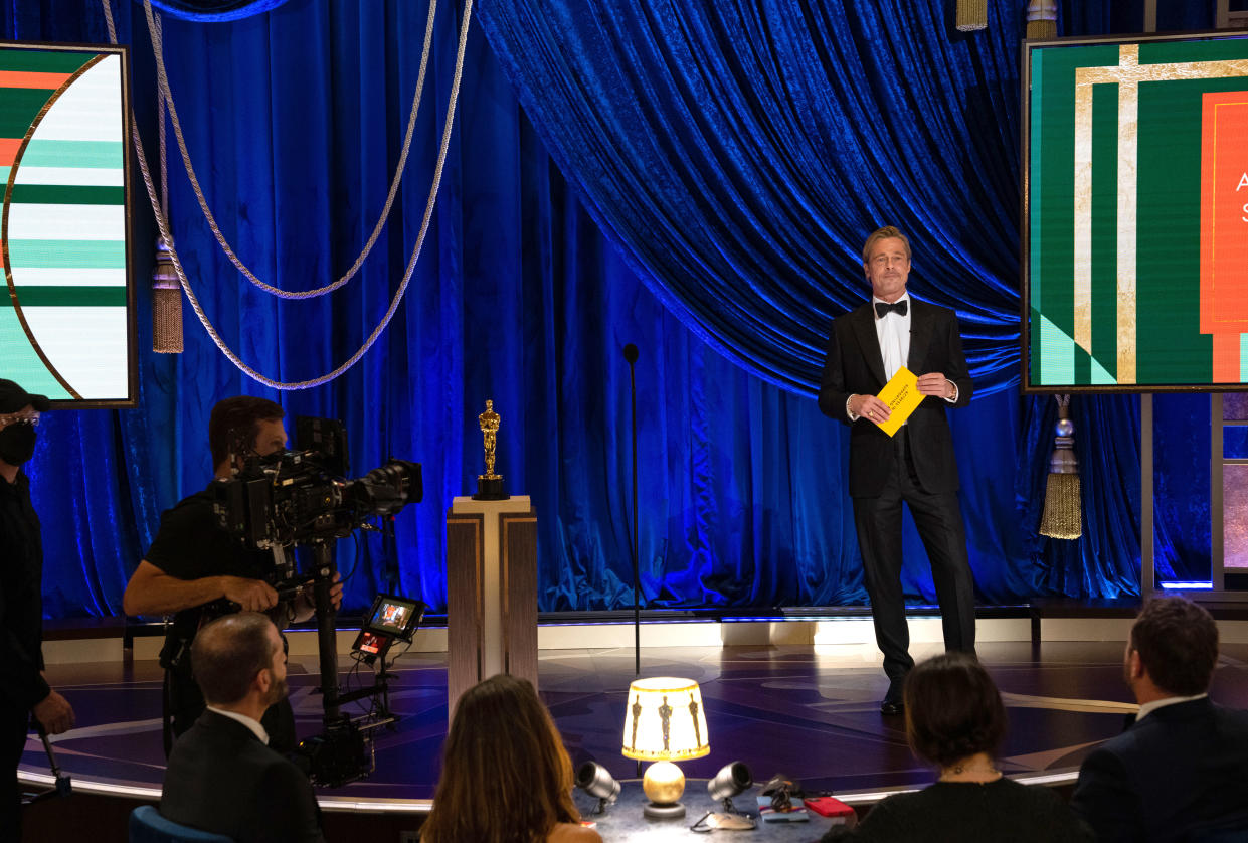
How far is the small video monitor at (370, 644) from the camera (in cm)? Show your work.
Edge pixels: (352, 644), (392, 644)
True size ≈ 13.8 cm
Size in the image = 392 − 352 = 40 px
Focal length ≈ 1260 px
Distance = focal length × true size ÷ size in the image = 1260 × 13.8 ÷ 40 = 434.7 cm
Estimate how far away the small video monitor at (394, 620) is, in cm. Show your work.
Edge pixels: (370, 609), (419, 623)
True size ≈ 17.6 cm
Size in the image = √((419 − 370)² + (623 − 609)²) = 51 px
Distance = focal length × true size ÷ size in the image = 1260 × 17.6 ÷ 51 = 434.8 cm
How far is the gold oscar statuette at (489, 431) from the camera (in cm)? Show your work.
Edge pixels: (491, 400), (491, 500)
True size ≈ 32.7 cm
Size in the image = 500 − 400 = 100 px
Distance = focal length × true size ÷ size in the image = 1260 × 32.7 ÷ 100 = 412.0 cm
